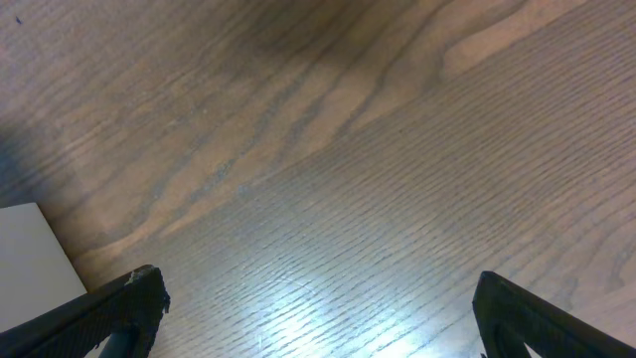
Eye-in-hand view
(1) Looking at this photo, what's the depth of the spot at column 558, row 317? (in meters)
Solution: Approximately 0.067 meters.
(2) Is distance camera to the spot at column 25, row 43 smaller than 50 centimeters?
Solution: Yes.
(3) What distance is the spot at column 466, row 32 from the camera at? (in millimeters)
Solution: Approximately 204 millimeters.
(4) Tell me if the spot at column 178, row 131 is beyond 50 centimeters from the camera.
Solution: No.
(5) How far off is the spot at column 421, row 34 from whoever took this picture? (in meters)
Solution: Approximately 0.206 meters.
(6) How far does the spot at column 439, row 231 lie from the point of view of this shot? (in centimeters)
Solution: Approximately 21.8 centimeters.
